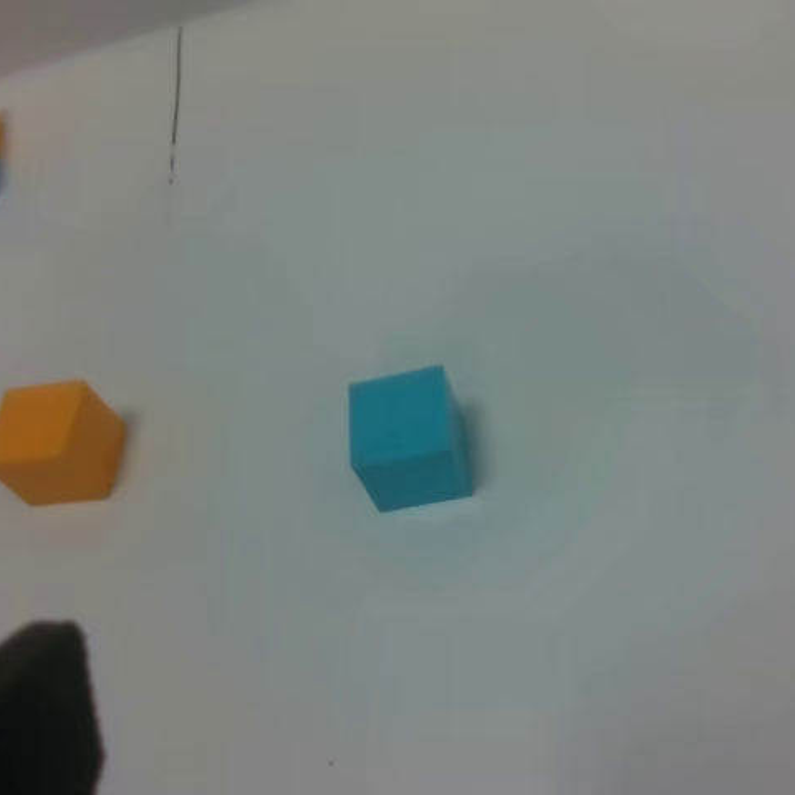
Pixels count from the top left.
After rotating the image 180 degrees, is the cyan cube at (411, 434) on the left or right of the orange cube at (52, 441)?
left
For someone facing the camera, would it be right to tell them the cyan cube at (411, 434) is on their right compared to the orange cube at (52, 441)?
no
